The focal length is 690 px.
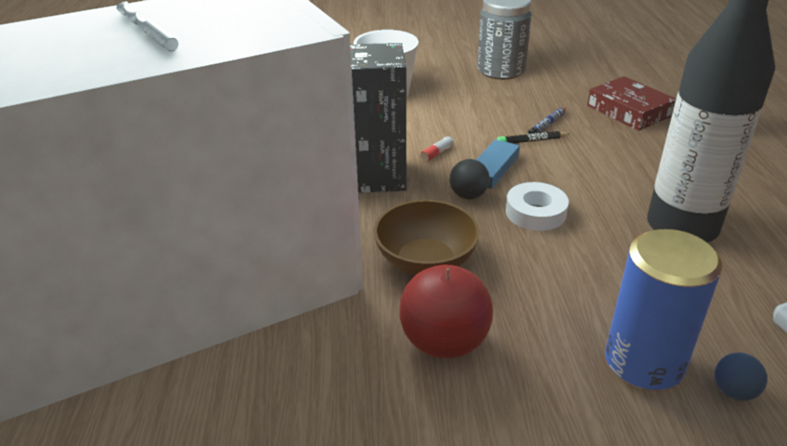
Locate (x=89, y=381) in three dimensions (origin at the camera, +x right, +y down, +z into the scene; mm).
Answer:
(-252, 131, 570)

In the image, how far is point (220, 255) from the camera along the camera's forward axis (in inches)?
22.27

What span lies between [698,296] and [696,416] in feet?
0.36

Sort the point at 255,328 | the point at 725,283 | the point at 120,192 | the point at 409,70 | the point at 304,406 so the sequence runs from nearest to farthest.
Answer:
the point at 120,192
the point at 304,406
the point at 255,328
the point at 725,283
the point at 409,70

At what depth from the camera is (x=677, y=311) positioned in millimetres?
509

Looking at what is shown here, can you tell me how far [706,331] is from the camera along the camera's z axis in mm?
620

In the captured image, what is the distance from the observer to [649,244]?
0.53 metres

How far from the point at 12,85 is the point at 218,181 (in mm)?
151

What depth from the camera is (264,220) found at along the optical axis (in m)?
0.57

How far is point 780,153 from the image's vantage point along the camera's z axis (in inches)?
34.02

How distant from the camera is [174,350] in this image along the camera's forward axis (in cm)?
59.6

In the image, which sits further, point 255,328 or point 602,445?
point 255,328

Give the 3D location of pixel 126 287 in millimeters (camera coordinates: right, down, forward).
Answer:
(-209, 51, 540)

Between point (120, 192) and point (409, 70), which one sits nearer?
point (120, 192)

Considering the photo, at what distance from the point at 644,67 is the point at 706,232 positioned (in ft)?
1.48

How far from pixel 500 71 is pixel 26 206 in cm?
73.2

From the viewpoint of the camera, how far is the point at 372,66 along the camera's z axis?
0.72 m

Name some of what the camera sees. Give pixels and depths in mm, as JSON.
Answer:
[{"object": "pencil", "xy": [533, 137], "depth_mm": 891}]
